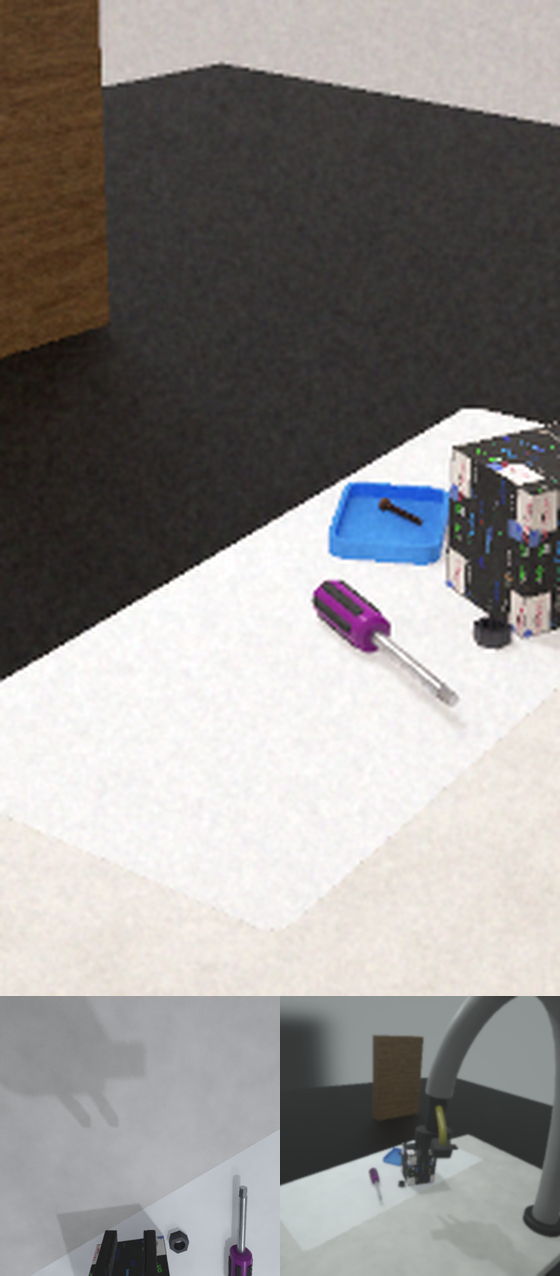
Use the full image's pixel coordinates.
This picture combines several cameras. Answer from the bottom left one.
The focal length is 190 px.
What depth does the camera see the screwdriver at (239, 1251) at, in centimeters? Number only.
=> 20.4
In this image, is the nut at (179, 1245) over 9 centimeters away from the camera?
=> Yes
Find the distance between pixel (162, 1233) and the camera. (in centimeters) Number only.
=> 21.5
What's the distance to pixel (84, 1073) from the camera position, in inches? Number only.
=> 6.8
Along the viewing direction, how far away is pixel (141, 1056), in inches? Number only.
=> 6.6
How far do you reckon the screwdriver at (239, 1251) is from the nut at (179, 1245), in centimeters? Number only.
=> 6.4
